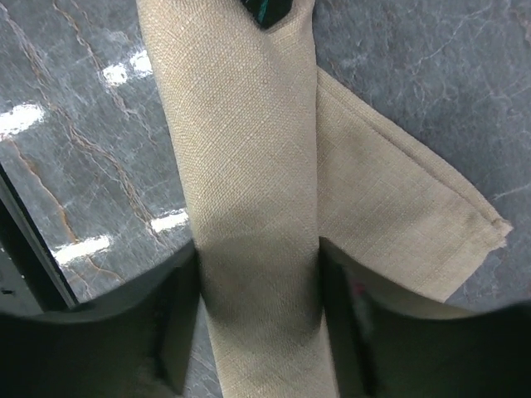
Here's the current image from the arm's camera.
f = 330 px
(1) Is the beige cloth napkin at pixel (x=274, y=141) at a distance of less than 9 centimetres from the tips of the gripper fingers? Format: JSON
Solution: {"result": true}
